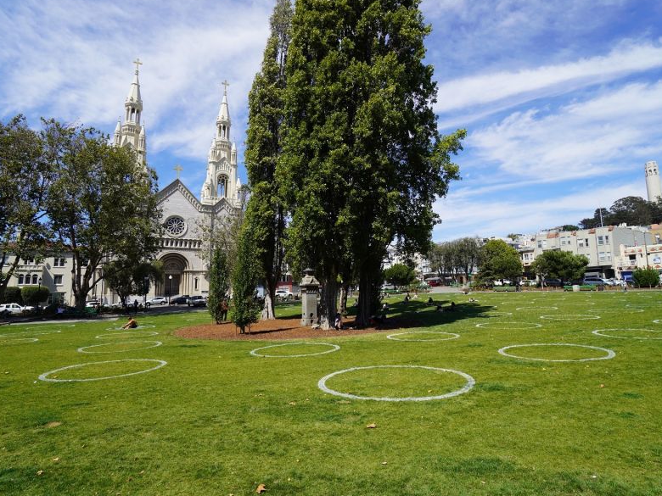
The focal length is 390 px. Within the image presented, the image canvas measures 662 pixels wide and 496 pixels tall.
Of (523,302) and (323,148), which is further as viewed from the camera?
(523,302)

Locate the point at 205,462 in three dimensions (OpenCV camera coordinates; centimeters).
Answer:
(-148, 256, 474)

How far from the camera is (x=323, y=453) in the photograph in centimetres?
484

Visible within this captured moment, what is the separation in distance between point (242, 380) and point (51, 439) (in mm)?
3755

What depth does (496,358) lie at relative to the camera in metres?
9.93

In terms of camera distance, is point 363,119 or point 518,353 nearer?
point 518,353

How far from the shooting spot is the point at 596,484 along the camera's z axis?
384 centimetres

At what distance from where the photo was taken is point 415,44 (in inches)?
739

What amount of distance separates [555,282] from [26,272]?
8118cm

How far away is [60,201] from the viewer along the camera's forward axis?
3327 cm

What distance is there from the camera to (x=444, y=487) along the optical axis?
393 centimetres

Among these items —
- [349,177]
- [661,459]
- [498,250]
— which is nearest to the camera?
[661,459]

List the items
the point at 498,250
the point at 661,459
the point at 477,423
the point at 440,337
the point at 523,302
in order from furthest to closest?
the point at 498,250
the point at 523,302
the point at 440,337
the point at 477,423
the point at 661,459

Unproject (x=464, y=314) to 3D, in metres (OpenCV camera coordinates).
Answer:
(7.94, 3.97, 23.02)

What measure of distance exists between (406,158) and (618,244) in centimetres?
6564

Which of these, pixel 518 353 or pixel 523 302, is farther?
pixel 523 302

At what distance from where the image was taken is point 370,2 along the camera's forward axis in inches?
749

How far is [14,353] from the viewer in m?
14.5

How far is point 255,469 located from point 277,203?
2070cm

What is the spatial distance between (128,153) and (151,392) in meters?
35.4

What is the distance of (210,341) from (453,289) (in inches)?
2440

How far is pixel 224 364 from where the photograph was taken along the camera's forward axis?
11049mm

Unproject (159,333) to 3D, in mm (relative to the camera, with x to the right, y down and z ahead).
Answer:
(-8566, 4317, 20163)
